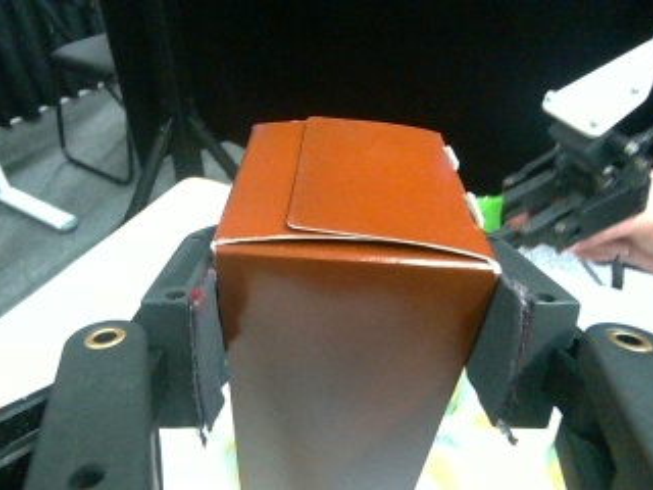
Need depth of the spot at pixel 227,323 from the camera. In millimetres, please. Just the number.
89
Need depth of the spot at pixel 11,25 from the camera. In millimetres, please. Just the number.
1804
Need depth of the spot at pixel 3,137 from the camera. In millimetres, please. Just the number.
1896
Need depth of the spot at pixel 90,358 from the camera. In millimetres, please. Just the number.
65
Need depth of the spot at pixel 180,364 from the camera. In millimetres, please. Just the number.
76
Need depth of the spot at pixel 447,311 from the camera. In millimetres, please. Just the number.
86
